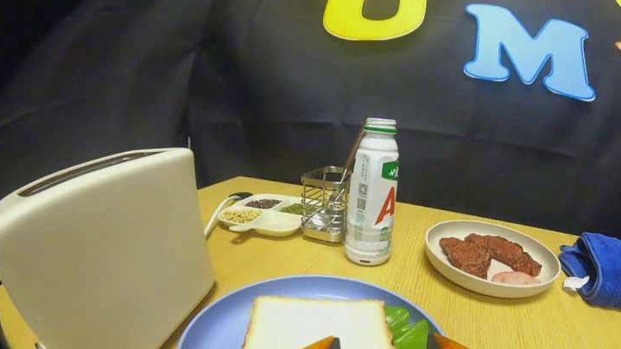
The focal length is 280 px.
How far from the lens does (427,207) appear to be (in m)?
0.653

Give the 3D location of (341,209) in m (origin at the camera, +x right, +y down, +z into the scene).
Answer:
(0.047, 0.061, 0.424)

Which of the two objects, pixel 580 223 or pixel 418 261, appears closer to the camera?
pixel 418 261

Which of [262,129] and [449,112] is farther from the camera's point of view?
[262,129]

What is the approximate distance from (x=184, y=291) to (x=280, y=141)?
624mm

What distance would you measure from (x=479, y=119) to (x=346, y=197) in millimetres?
422

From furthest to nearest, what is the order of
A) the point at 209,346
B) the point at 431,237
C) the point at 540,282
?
the point at 431,237, the point at 540,282, the point at 209,346

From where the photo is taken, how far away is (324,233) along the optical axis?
432mm

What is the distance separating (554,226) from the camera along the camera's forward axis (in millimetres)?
503

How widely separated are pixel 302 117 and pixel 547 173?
0.663 meters

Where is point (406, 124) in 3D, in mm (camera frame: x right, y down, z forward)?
(226, -147, 652)

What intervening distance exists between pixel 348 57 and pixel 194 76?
0.596 m

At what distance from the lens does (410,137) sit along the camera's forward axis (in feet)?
2.141

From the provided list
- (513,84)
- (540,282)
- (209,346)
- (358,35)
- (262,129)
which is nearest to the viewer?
(209,346)

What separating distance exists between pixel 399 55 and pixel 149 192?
2.176 ft

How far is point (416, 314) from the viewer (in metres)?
0.211

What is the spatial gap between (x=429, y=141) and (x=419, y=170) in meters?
0.085

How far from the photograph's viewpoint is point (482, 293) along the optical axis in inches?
10.32

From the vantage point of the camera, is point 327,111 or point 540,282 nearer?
point 540,282

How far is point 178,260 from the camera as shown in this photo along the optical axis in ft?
0.768

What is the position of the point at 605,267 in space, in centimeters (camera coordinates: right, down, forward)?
(38.5, 11.9, 19.5)

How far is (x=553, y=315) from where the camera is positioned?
0.197 meters

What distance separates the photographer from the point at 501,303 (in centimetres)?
24.5
